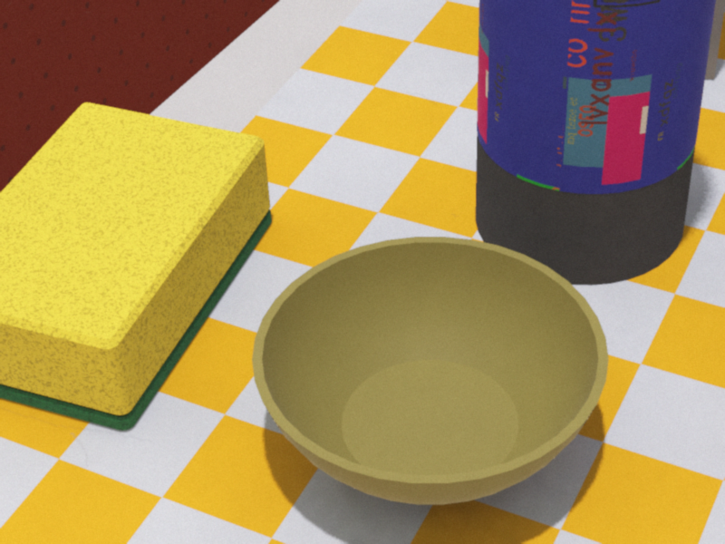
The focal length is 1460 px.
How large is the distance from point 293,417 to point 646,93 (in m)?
0.150

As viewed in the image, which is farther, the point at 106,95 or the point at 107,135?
the point at 106,95

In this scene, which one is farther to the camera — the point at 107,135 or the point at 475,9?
the point at 475,9

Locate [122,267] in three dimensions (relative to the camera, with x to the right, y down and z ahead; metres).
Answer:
(-0.076, -0.002, 0.462)

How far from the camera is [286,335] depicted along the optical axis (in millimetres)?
453

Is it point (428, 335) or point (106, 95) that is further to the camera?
point (106, 95)

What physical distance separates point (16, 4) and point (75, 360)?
576 millimetres

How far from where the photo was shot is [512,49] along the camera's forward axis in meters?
0.459

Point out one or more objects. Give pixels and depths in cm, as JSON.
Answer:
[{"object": "bowl", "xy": [430, 367], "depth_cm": 47.2}]

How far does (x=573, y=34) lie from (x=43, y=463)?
210 mm

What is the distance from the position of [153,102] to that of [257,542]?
761mm

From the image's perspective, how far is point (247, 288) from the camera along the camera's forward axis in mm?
511

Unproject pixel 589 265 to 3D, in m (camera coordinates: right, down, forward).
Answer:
(0.078, -0.002, 0.500)

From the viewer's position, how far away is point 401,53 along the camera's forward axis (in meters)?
0.623

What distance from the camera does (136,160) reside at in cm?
50.6

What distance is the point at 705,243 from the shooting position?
52.1cm

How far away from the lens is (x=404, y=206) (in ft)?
1.782

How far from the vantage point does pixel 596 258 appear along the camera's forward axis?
0.498m
